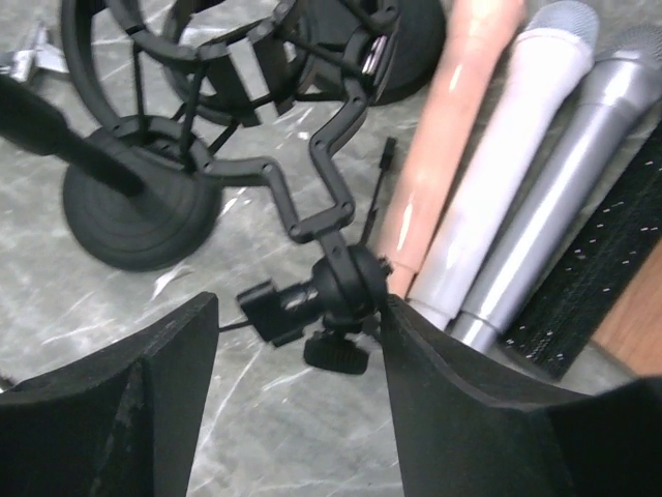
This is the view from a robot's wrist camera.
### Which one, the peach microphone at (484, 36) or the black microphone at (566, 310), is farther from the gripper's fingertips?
the peach microphone

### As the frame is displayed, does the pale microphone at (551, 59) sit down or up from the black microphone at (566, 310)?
up

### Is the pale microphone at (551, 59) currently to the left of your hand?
no

